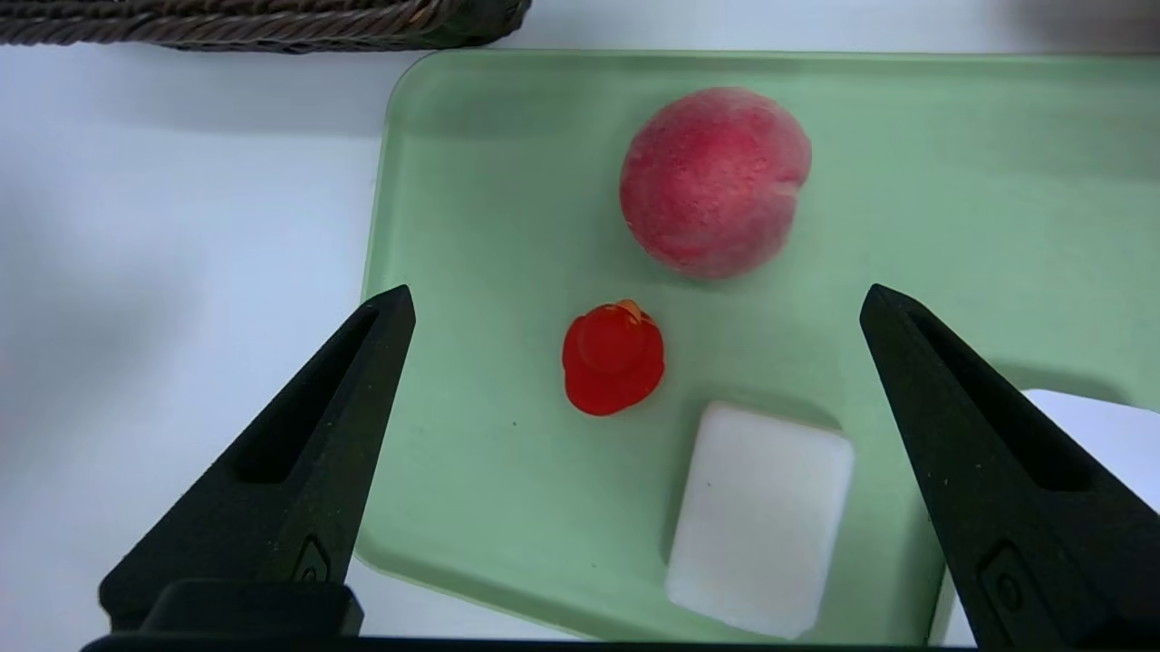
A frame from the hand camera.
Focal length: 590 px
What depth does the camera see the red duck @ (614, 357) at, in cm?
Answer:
about 24.1 cm
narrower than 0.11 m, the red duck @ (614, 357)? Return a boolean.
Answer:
true
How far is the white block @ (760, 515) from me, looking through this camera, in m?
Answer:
about 0.231 m
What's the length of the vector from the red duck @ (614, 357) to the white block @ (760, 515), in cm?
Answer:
about 8.5 cm
